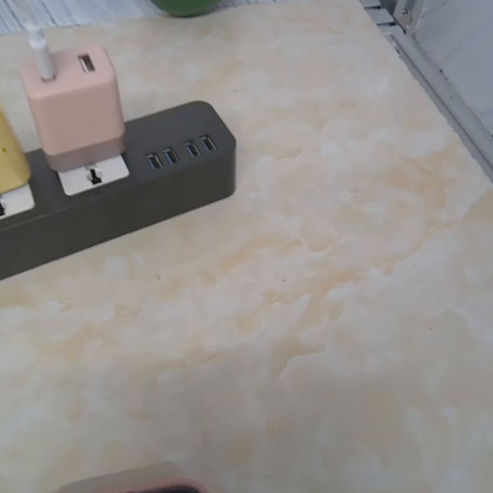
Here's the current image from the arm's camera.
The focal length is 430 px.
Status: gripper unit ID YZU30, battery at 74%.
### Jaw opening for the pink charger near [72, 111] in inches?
1.5

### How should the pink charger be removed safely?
Grip its body and pull straight out.

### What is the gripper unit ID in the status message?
YZU30

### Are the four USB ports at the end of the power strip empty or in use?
All four of those USB ports are empty.

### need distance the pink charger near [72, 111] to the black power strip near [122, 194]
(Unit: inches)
1.7

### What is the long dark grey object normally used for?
It is used to supply power to several plugged-in devices at once.

